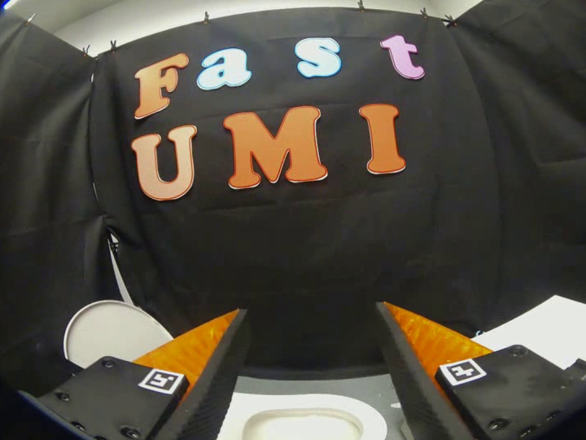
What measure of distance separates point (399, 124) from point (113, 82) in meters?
1.433

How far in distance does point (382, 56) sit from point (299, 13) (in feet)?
1.714

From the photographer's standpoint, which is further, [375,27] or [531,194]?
[375,27]

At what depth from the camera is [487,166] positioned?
92.9 centimetres

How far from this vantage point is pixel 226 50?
3.201 feet

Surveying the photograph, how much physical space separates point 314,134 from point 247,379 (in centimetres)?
144.8

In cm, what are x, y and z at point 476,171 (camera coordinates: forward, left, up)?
(94.8, -79.9, 23.2)

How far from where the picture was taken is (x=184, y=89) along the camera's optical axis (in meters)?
0.982

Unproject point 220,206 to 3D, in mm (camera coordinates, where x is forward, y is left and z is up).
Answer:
(1039, 292, 59)

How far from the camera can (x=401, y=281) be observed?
1049mm

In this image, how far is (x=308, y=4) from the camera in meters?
0.963

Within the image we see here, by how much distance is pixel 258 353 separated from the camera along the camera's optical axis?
117.3 cm

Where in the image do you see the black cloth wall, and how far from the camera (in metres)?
(310, 242), 1.045 metres

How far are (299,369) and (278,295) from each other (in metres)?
0.534

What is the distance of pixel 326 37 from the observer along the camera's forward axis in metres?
0.970

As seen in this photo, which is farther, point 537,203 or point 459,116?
point 459,116

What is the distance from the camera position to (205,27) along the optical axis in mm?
969

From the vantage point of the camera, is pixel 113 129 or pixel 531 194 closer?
pixel 531 194
